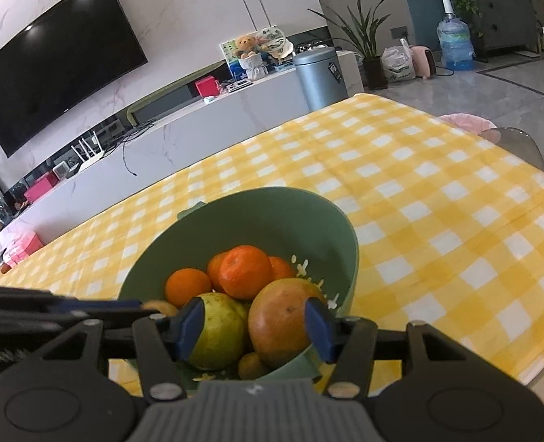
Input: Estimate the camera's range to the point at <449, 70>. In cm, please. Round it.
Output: 183
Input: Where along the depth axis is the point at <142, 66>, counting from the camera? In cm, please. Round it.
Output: 160
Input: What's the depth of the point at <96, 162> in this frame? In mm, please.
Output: 1587
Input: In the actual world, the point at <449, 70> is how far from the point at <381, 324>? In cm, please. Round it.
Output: 241
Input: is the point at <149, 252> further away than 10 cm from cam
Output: yes
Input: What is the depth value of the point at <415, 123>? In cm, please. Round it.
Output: 46
